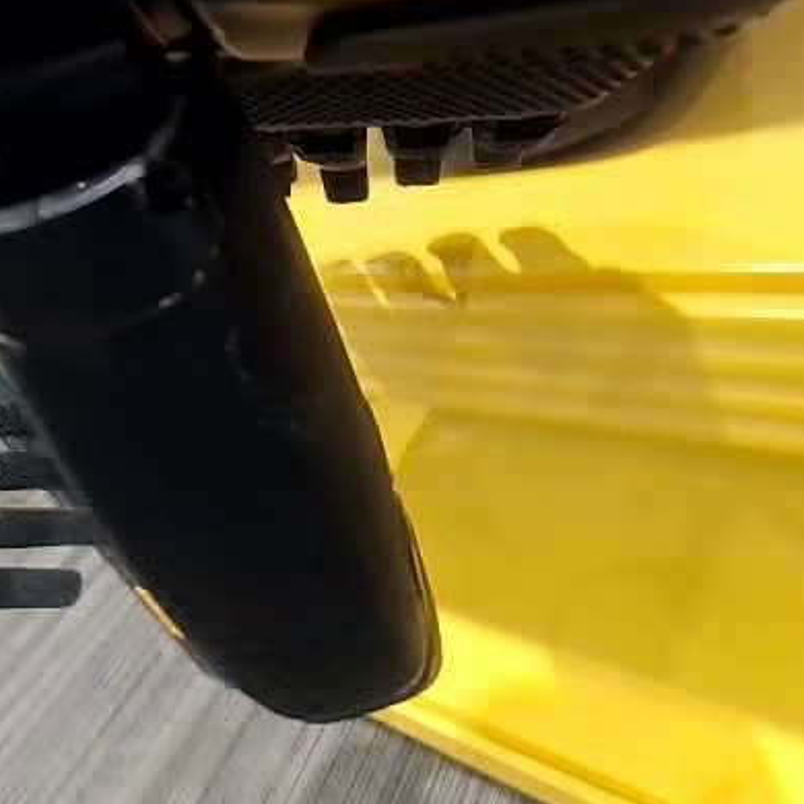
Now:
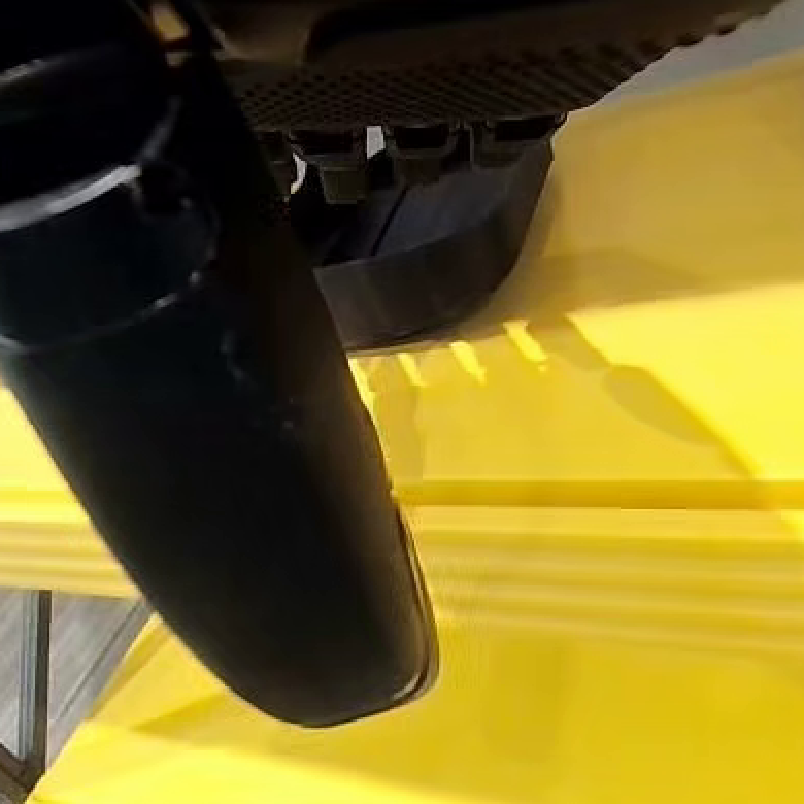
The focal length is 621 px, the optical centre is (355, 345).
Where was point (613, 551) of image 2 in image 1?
[794, 318]
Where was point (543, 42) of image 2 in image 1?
on the gripper
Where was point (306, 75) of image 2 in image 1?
on the gripper
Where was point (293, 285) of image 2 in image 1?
on the gripper
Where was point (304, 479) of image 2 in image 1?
on the gripper
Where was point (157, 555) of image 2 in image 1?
on the gripper
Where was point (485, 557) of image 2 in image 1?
[639, 325]
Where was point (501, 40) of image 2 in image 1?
on the gripper
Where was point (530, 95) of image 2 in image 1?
on the gripper
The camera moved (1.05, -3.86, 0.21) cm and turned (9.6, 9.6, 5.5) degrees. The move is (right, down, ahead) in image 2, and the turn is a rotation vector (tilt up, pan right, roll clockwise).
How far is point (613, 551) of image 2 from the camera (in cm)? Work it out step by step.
In image 1: (794, 318)
Lens distortion: small
Without the rotation = (794, 318) rotated by (-9.6, -9.6, -5.5) degrees = (654, 387)
Shift in y = 387 - 551 = -164 px
Pixels from centre = 387 - 345 = 42 px
Depth = (focal length * move down - pixels from centre * move ahead) / shift = (621 * (-3.86) - 42 * 0.21) / (-164) = (-2397.06 - 8.82) / (-164) = -2405.88 / (-164) = 14.7 cm
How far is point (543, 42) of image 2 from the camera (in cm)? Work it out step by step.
In image 1: it moves with the camera, so can't triangulate
Depth ≈ 6.4 cm
